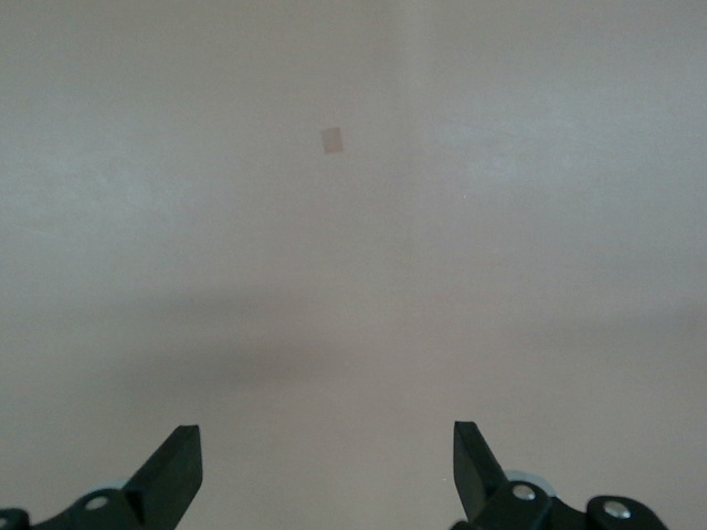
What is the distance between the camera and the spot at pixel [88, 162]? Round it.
0.53 m
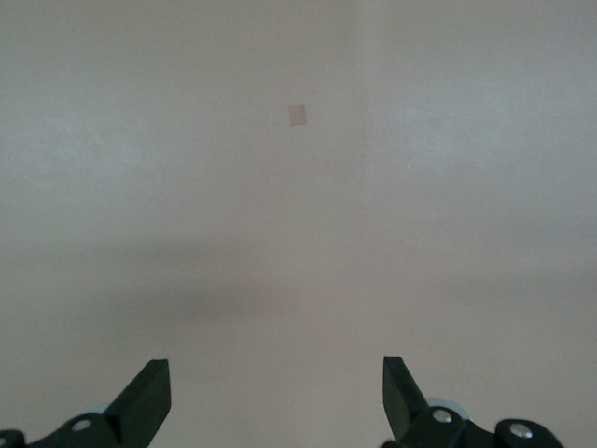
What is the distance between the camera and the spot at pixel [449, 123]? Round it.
0.51 m
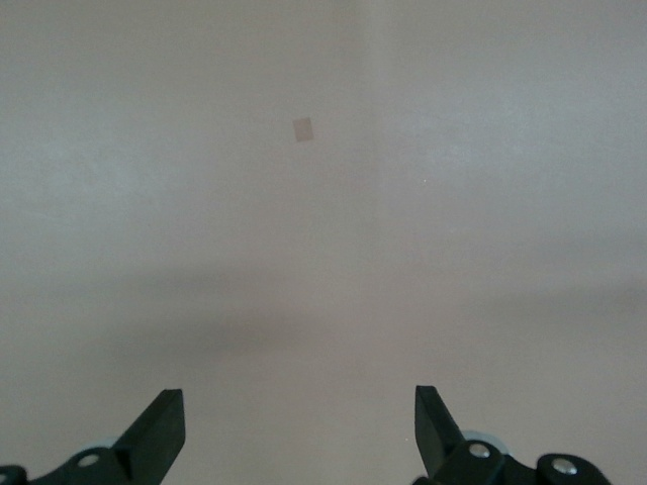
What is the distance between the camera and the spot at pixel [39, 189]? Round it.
0.54 m
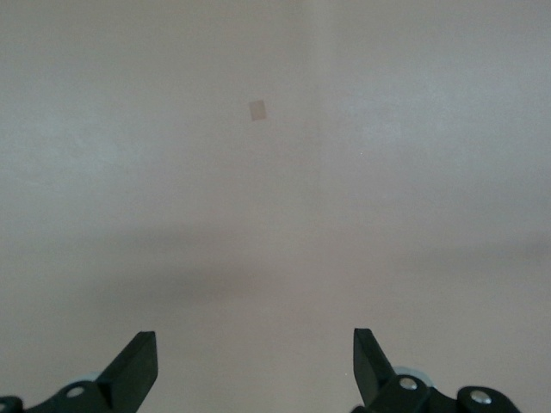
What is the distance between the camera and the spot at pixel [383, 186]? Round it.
0.53 m
